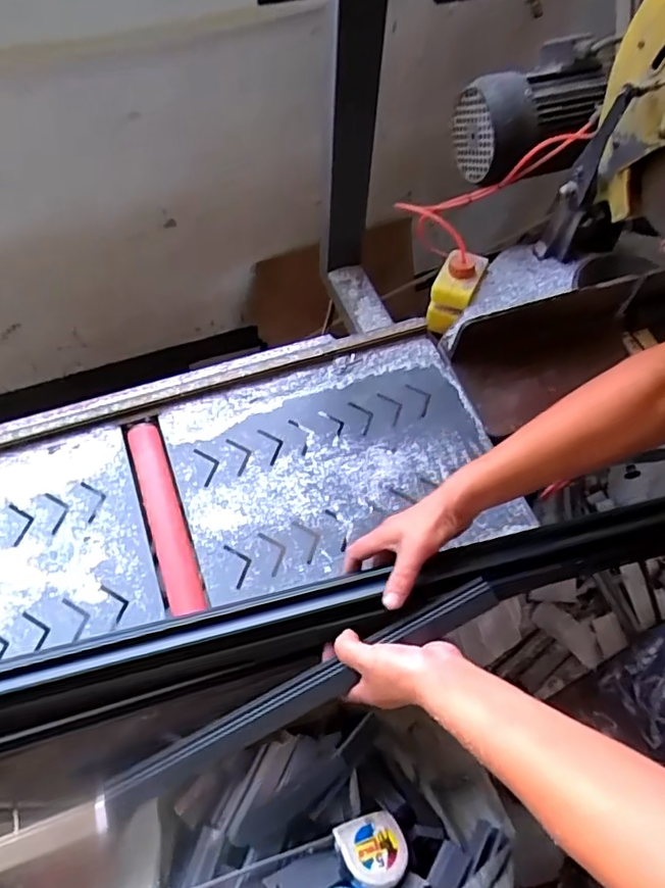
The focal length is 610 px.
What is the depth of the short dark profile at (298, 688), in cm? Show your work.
Edges: (98, 812), (488, 592)
True size ≈ 40.1 cm
Size in pixels = √((488 - 98)² + (812 - 592)²) = 448 px
Depth = focal length × true size / size in pixels = 610 × 40.1 / 448 = 54.6 cm
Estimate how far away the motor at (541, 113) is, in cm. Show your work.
Edges: (453, 152), (619, 40)
True size ≈ 28.8 cm
Size in pixels = √((619 - 453)² + (152 - 40)²) = 200 px
Depth = focal length × true size / size in pixels = 610 × 28.8 / 200 = 87.8 cm
